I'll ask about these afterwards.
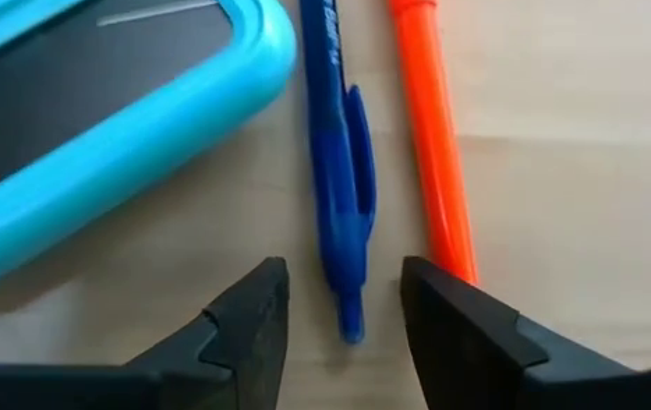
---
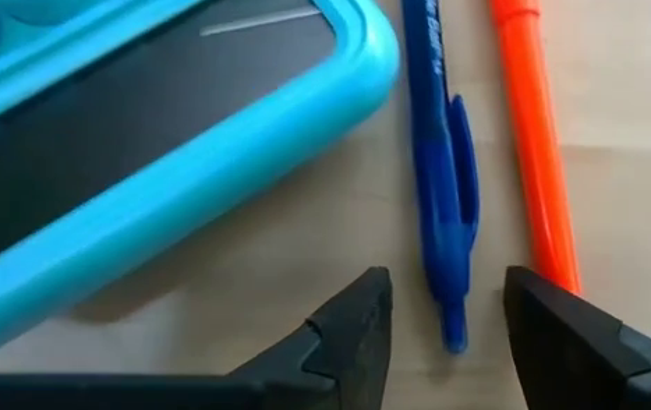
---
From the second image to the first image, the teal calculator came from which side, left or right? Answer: right
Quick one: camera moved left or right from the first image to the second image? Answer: left
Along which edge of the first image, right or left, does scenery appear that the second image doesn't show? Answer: right
